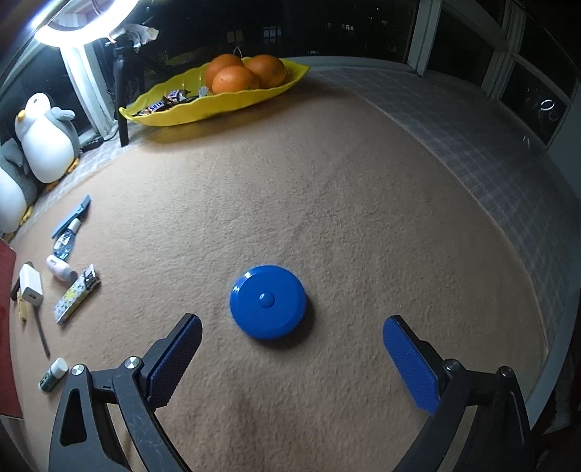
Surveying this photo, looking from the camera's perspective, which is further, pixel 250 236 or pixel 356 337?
pixel 250 236

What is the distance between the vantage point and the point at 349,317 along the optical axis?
15.0 centimetres

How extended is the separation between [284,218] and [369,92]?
1.151 feet

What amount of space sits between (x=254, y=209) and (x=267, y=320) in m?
0.099

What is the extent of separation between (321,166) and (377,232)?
0.297 feet

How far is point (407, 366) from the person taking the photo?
0.079 meters

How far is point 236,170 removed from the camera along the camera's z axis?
0.712 ft

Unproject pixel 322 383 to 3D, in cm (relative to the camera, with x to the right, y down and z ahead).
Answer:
(2.1, 8.7, 12.9)

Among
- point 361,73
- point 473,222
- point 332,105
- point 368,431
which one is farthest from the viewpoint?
point 361,73

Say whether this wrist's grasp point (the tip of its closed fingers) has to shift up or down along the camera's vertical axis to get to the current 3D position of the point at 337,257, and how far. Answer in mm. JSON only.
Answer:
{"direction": "up", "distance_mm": 32}

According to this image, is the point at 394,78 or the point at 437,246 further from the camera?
the point at 394,78

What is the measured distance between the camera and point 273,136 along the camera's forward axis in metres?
0.244

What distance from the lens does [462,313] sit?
0.146 meters

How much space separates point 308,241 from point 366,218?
0.058m

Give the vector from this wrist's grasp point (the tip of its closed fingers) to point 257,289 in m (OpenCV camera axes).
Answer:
(-0.023, -0.012, 0.016)

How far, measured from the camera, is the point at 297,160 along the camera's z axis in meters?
0.223

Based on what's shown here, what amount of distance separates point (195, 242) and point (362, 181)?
168mm

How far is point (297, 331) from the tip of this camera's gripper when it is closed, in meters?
0.025

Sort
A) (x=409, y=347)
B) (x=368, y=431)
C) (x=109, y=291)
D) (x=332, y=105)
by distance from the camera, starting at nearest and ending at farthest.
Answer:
(x=409, y=347)
(x=368, y=431)
(x=109, y=291)
(x=332, y=105)

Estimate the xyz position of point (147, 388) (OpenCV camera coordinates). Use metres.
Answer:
(-0.051, 0.048, 0.056)

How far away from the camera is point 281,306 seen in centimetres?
14.1

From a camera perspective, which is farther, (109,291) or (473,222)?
(473,222)

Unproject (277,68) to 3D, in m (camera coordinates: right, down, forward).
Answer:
(-0.021, -0.280, 0.259)

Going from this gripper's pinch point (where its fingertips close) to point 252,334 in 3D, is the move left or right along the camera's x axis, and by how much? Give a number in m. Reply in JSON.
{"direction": "left", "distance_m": 0.026}

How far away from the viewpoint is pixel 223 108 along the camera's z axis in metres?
0.238

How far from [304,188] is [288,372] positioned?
15.6 centimetres

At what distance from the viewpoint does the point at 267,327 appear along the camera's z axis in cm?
13.5
